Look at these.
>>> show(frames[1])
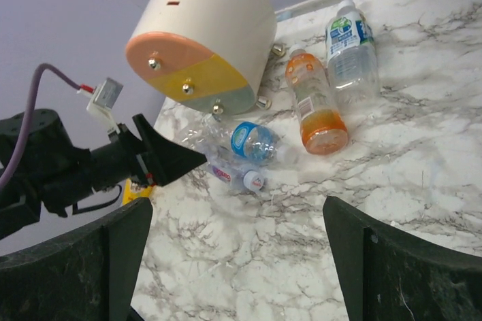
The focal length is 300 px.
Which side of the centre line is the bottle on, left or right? right
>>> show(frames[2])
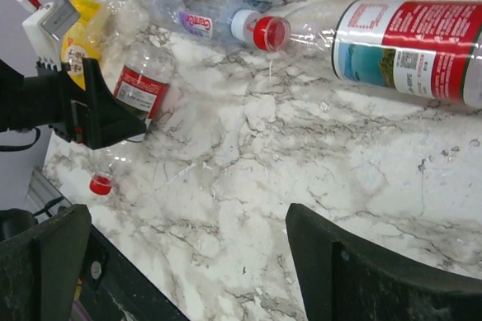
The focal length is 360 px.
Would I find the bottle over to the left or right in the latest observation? right
